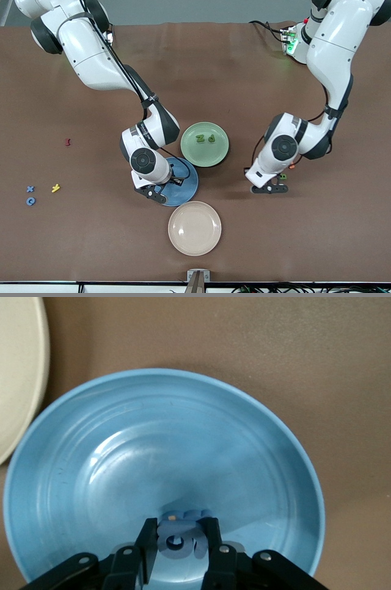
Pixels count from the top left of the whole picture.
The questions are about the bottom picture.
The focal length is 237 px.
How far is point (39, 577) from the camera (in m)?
0.10
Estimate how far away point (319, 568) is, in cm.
17.9
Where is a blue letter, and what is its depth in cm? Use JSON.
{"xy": [179, 536], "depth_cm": 14.3}
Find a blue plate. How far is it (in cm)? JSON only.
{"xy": [122, 456], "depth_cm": 16.1}
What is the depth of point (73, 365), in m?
0.15
